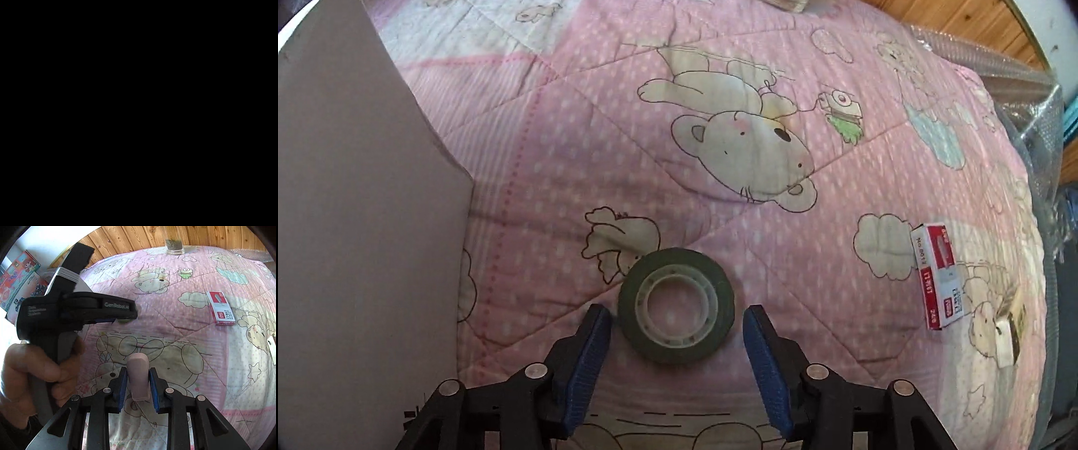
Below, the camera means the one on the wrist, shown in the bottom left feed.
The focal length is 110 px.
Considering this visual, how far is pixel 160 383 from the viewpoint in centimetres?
9.0

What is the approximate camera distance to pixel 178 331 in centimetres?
15.6

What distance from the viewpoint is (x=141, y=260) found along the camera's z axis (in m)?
0.30

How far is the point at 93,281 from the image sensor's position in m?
0.36

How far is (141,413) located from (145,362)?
8.2cm

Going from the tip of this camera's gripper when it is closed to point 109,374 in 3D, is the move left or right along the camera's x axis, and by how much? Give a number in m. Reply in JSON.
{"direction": "left", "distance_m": 0.049}

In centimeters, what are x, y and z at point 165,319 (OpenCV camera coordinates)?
(4.5, -4.0, 17.3)

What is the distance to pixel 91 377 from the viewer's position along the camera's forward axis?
0.588 feet

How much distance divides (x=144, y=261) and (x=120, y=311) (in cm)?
30.9

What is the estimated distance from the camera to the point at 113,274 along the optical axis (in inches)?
12.37

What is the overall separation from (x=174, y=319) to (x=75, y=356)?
0.15 metres

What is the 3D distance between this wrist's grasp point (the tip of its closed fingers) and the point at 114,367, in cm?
5.8

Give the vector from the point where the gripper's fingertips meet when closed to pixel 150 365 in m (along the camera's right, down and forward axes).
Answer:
(0.018, -0.004, 0.022)

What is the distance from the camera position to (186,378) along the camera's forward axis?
0.13m

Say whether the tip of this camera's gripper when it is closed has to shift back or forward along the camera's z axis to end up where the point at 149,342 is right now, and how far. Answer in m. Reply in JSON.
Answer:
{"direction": "forward", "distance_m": 0.037}

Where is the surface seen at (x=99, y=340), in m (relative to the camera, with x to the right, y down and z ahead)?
(-0.079, -0.004, 0.206)

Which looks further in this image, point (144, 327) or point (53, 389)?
point (144, 327)

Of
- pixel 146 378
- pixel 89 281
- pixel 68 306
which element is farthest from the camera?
pixel 89 281

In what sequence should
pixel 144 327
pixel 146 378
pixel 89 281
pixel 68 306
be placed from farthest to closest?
pixel 89 281, pixel 144 327, pixel 146 378, pixel 68 306

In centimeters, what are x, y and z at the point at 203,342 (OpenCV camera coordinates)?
(9.7, 0.0, 13.5)

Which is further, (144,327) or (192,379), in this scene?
(144,327)

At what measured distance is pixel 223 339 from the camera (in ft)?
0.40

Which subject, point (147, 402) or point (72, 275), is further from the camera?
point (147, 402)

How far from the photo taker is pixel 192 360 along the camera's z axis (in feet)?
0.43

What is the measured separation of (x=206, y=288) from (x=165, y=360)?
0.577 feet

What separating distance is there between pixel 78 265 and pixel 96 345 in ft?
0.52

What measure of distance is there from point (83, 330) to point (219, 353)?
0.883 ft
